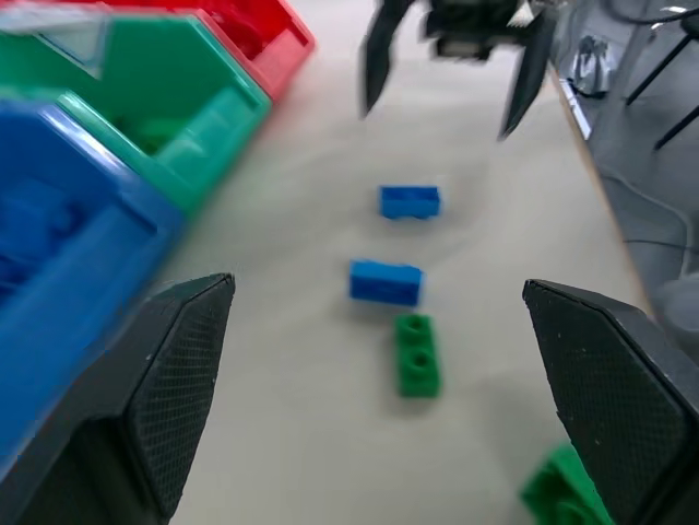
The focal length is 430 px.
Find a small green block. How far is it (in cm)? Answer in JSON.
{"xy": [418, 363], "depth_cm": 16.6}
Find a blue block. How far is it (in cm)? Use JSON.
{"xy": [375, 281], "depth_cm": 19.0}
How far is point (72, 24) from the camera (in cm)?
26.6
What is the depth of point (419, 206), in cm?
23.1
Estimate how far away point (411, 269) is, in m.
0.19
